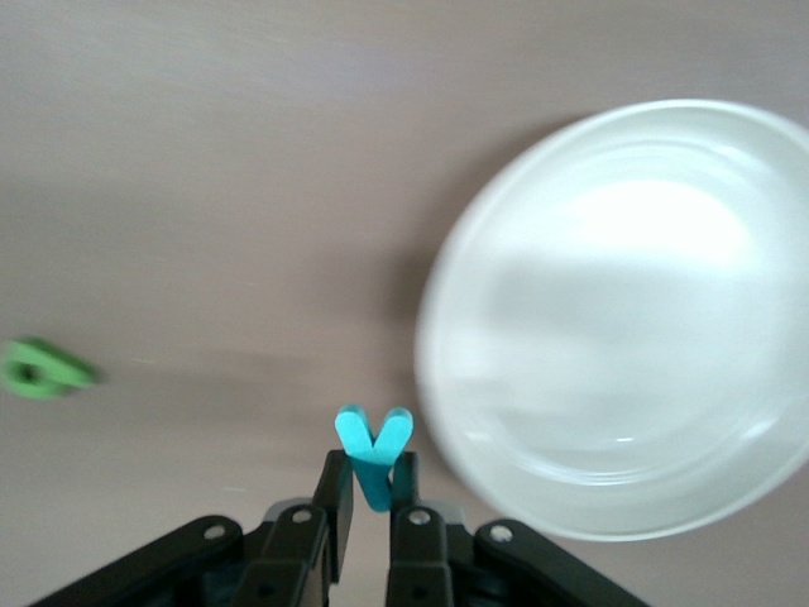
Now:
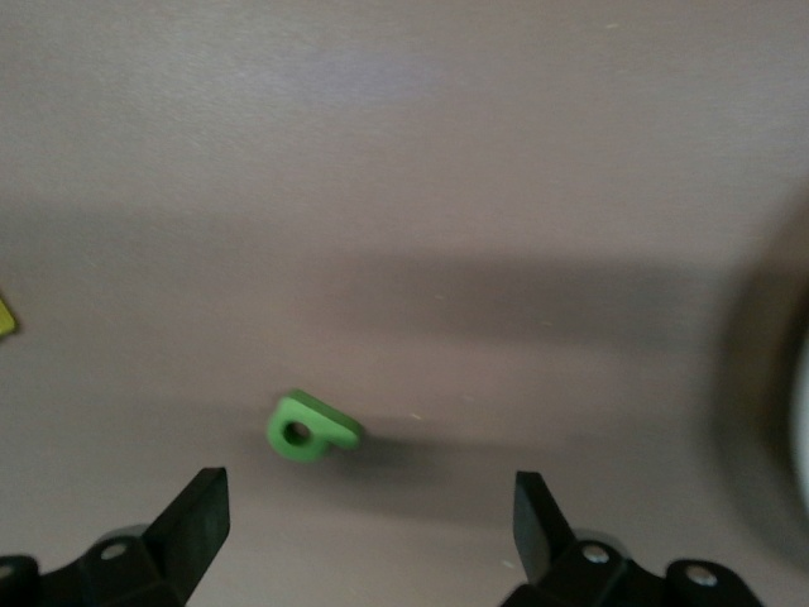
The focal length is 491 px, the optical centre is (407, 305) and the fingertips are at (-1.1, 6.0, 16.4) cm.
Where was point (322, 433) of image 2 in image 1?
[54, 374]
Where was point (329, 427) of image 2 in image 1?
[61, 369]
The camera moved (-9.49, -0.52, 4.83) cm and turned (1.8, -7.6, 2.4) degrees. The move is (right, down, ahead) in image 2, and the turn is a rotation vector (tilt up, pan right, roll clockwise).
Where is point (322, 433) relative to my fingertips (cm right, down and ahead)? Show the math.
In image 1: (54, 374)
Lens distortion: small
Corrected for the turn = (54, 374) rotated by (-1.8, 7.6, -2.4) degrees = (146, 396)
Parallax in x = 146 − 322 = -176 px
Pixels from centre = 146 − 407 = -261 px
Depth = (focal length × move right − pixels from centre × move ahead) / parallax = (491 × (-9.49) − (-261) × 4.83) / (-176) = (-4659.59 − (-1260.63)) / (-176) = -3398.96 / (-176) = 19.3 cm
Right of the camera = (x − centre x) × depth / focal length = (322 − 407) × 19.3 / 491 = -3.3 cm
Down from the camera = (y − centre y) × depth / focal length = (433 − 305) × 19.3 / 491 = 5.0 cm
Offset = (right, down, depth) − fingertips = (-3.3, 5.0, 19.3) − (-1.1, 6.0, 16.4) = (-2.2, -1.0, 2.9) cm
If I closed now, would that point be between the fingertips? no
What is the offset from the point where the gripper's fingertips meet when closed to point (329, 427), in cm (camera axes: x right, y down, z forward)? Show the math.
In image 1: (61, 369)
Lens distortion: small
Corrected for the turn = (61, 369) rotated by (-1.8, 7.6, -2.4) degrees = (152, 391)
Parallax in x = 152 − 329 = -177 px
Pixels from centre = 152 − 407 = -255 px
Depth = (focal length × move right − pixels from centre × move ahead) / parallax = (491 × (-9.49) − (-255) × 4.83) / (-177) = (-4659.59 − (-1231.65)) / (-177) = -3427.94 / (-177) = 19.4 cm
Right of the camera = (x − centre x) × depth / focal length = (329 − 407) × 19.4 / 491 = -3.1 cm
Down from the camera = (y − centre y) × depth / focal length = (427 − 305) × 19.4 / 491 = 4.8 cm
Offset = (right, down, depth) − fingertips = (-3.1, 4.8, 19.4) − (-1.1, 6.0, 16.4) = (-2.0, -1.2, 3.0) cm
If I closed now, would that point be between the fingertips? no
